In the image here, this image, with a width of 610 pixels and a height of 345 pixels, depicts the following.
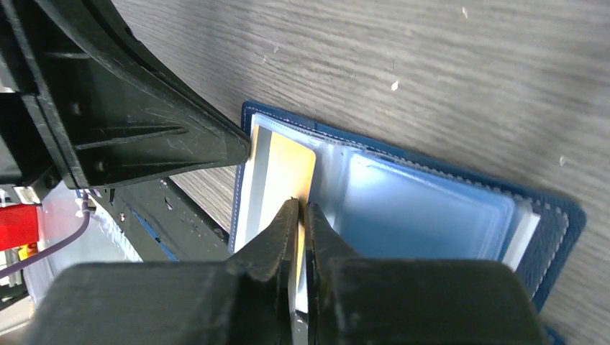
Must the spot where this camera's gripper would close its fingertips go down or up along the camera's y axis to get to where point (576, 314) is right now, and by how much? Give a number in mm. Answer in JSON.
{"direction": "down", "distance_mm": 28}

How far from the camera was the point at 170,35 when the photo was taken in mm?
224

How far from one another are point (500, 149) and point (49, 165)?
0.599ft

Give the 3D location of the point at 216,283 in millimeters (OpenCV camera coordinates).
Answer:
(-9, 11, 32)

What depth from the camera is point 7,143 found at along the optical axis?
12.1cm

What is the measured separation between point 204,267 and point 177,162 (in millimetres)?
141

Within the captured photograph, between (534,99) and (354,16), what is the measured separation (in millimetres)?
75

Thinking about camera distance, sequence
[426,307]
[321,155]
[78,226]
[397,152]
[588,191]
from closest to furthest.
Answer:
1. [426,307]
2. [588,191]
3. [397,152]
4. [321,155]
5. [78,226]

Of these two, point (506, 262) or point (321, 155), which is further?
point (321, 155)

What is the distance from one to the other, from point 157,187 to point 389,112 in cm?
22.4

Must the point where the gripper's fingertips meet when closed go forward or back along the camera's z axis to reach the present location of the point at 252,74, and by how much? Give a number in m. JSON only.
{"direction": "forward", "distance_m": 0.025}

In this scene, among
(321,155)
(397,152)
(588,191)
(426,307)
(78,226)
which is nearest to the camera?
(426,307)

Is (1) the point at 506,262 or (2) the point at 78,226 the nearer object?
(1) the point at 506,262

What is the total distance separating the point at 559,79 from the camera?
3.60 inches

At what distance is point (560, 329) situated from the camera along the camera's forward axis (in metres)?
0.10

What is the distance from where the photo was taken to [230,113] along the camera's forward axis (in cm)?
19.3

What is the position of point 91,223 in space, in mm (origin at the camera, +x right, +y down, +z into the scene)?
(-282, 66, 404)

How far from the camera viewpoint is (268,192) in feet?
0.57

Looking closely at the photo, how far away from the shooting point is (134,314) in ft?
0.10

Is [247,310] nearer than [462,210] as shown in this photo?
Yes

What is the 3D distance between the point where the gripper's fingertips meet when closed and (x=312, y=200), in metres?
0.008

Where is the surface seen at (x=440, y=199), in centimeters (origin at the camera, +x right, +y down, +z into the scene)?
(4.9, 1.0, 11.5)

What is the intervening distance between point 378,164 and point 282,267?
7.2 cm

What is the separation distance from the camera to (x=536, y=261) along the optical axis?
3.92 inches

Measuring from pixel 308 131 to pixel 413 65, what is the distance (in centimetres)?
5.6

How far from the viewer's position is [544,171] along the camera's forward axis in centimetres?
9.7

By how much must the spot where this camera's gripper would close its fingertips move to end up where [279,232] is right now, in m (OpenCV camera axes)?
(-0.006, 0.002, -0.049)
